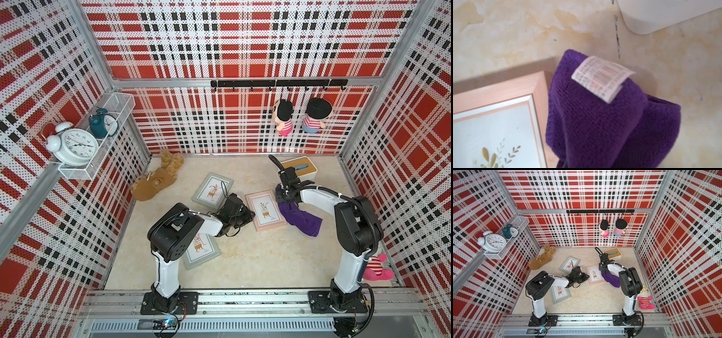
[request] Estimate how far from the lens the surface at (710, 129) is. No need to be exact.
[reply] 141 mm.
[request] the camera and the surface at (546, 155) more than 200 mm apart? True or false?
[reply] False.
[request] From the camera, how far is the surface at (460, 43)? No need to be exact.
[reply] 142 mm.
